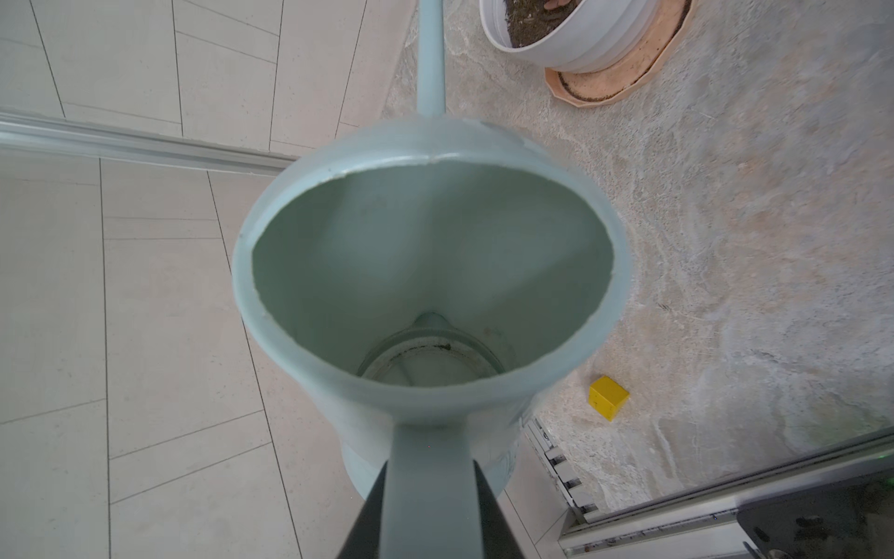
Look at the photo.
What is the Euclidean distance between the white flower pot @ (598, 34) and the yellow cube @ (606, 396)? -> 306 millimetres
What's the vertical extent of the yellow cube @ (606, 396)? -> 28 millimetres
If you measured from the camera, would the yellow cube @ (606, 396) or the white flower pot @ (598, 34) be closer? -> the white flower pot
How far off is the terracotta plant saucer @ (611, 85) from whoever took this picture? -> 310 millimetres
